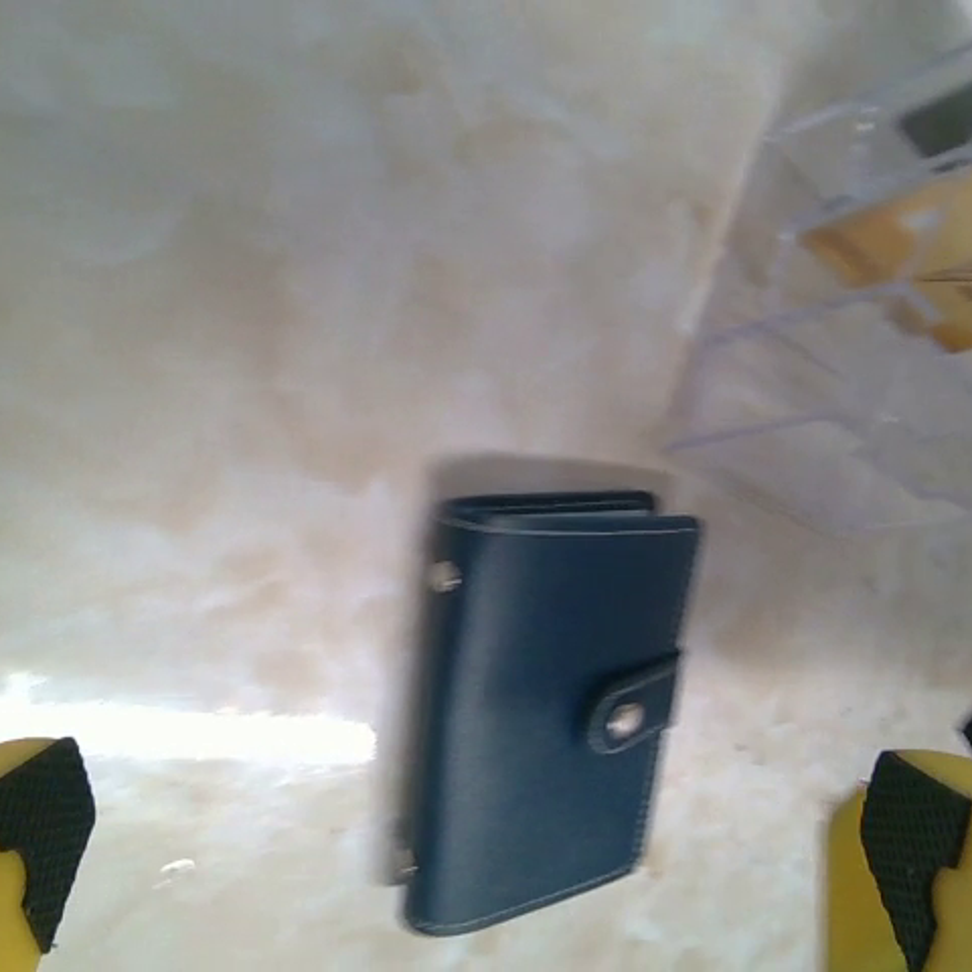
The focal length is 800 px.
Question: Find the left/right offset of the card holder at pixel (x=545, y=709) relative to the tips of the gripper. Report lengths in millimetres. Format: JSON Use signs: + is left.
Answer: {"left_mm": -17}

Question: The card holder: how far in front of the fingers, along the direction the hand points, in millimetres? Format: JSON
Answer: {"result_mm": 81}

